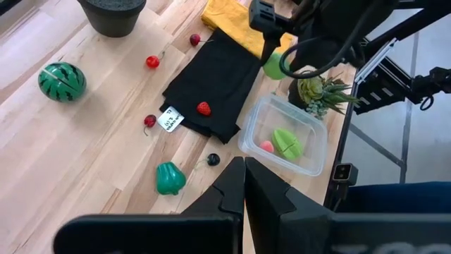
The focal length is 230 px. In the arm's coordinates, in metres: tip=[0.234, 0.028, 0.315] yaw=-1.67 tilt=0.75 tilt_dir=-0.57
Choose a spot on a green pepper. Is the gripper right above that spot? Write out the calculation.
Green pepper: pixel (171, 178)
Going straight down, the gripper lands at: (162, 191)
Gap right in the picture ≈ 0.012 m
Gap up in the picture ≈ 0.020 m
Picture right, in the arm's axes = (cos(yaw), sin(yaw)) = (cos(-1.67), sin(-1.67)) = (-0.099, -0.995)
Picture up, in the arm's axes = (-sin(yaw), cos(yaw)) = (0.995, -0.099)
Move = gap right * picture right + gap up * picture up = 0.012 * (-0.099, -0.995) + 0.020 * (0.995, -0.099) = (0.019, -0.014) m
Target = tip + move = (0.234, 0.028) + (0.019, -0.014) = (0.253, 0.014) m
Length of the move = sqrt(0.019^2 + (-0.014)^2) = 0.024 m
Lined up (within 0.02 m)? 0.024 >= 0.02, so no
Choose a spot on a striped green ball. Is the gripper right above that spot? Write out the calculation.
Striped green ball: pixel (61, 80)
Going straight down, the gripper lands at: (162, 191)
Gap right in the picture ≈ -0.164 m
Gap up in the picture ≈ 0.156 m
Picture right, in the arm's axes = (cos(yaw), sin(yaw)) = (cos(-1.67), sin(-1.67)) = (-0.099, -0.995)
Picture up, in the arm's axes = (-sin(yaw), cos(yaw)) = (0.995, -0.099)
Move = gap right * picture right + gap up * picture up = -0.164 * (-0.099, -0.995) + 0.156 * (0.995, -0.099) = (0.171, 0.148) m
Target = tip + move = (0.234, 0.028) + (0.171, 0.148) = (0.405, 0.176) m
Length of the move = sqrt(0.171^2 + 0.148^2) = 0.226 m
Lined up (within 0.02 m)? 0.226 >= 0.02, so no
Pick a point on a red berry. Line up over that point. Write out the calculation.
Red berry: pixel (152, 61)
Going straight down, the gripper lands at: (162, 191)
Gap right in the picture ≈ -0.038 m
Gap up in the picture ≈ 0.243 m
Picture right, in the arm's axes = (cos(yaw), sin(yaw)) = (cos(-1.67), sin(-1.67)) = (-0.099, -0.995)
Picture up, in the arm's axes = (-sin(yaw), cos(yaw)) = (0.995, -0.099)
Move = gap right * picture right + gap up * picture up = -0.038 * (-0.099, -0.995) + 0.243 * (0.995, -0.099) = (0.246, 0.014) m
Target = tip + move = (0.234, 0.028) + (0.246, 0.014) = (0.480, 0.042) m
Length of the move = sqrt(0.246^2 + 0.014^2) = 0.246 m
Lined up to begin with (within 0.02 m)? 0.246 >= 0.02, so no
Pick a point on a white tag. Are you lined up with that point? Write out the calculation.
White tag: pixel (171, 118)
Going straight down, the gripper lands at: (162, 191)
Gap right in the picture ≈ 0.009 m
Gap up in the picture ≈ 0.138 m
Picture right, in the arm's axes = (cos(yaw), sin(yaw)) = (cos(-1.67), sin(-1.67)) = (-0.099, -0.995)
Picture up, in the arm's axes = (-sin(yaw), cos(yaw)) = (0.995, -0.099)
Move = gap right * picture right + gap up * picture up = 0.009 * (-0.099, -0.995) + 0.138 * (0.995, -0.099) = (0.136, -0.023) m
Target = tip + move = (0.234, 0.028) + (0.136, -0.023) = (0.370, 0.005) m
Length of the move = sqrt(0.136^2 + (-0.023)^2) = 0.138 m
Lined up (within 0.02 m)? 0.138 >= 0.02, so no
